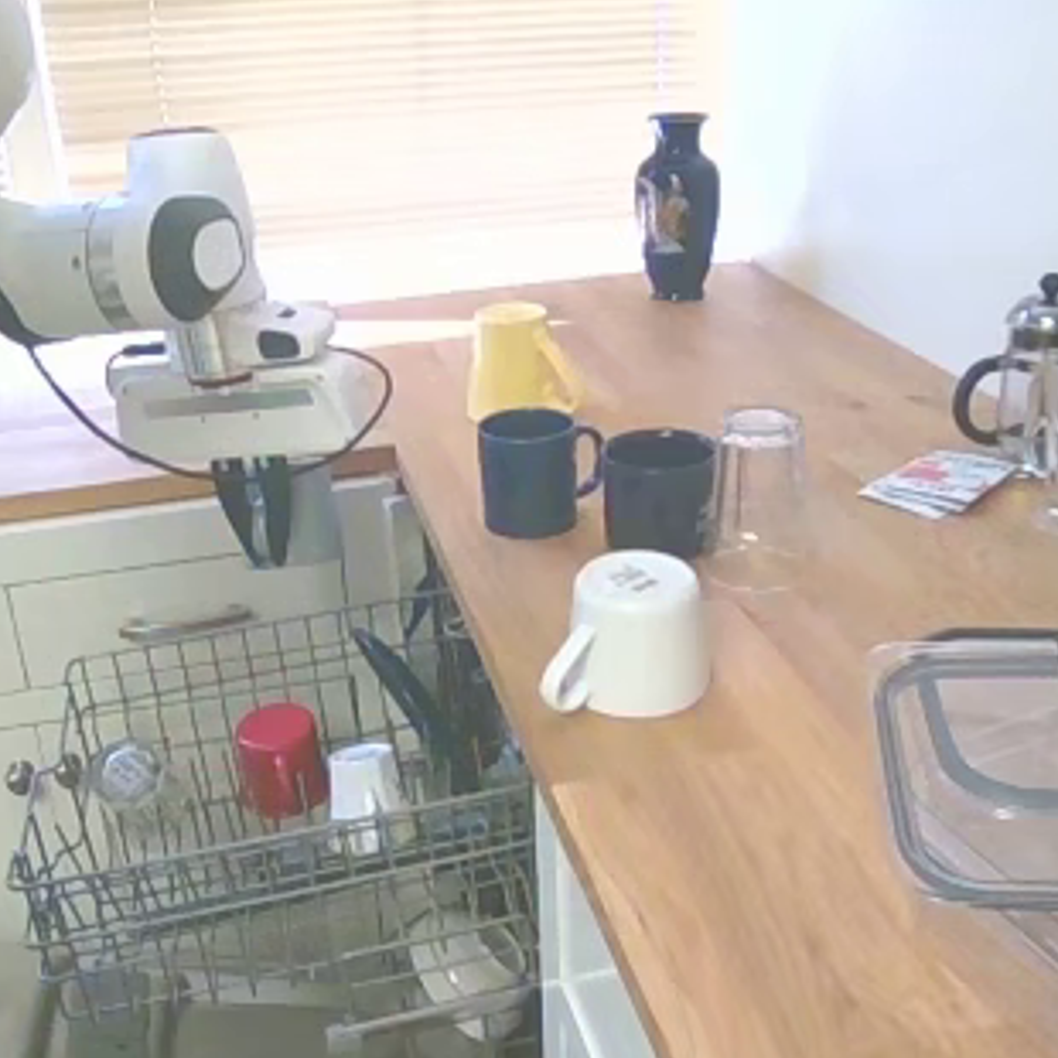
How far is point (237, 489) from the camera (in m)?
1.086
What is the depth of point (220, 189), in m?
0.973
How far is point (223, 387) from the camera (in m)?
1.030
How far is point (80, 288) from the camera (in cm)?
90.6
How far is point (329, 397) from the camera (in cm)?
102.3
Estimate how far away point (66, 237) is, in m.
0.904
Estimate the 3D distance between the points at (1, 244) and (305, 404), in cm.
24.9
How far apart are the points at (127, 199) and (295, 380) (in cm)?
19.1
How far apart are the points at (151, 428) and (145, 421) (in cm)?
0.8
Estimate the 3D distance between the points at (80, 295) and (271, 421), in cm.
19.2
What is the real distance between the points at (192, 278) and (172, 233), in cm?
3.2
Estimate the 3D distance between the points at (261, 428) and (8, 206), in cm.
24.8
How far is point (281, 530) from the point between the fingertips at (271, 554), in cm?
2.9
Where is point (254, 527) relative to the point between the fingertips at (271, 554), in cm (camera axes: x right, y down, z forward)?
-1.2, -2.3, -1.5
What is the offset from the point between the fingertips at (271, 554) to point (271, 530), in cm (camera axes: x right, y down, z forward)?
0.3, -2.1, -2.2
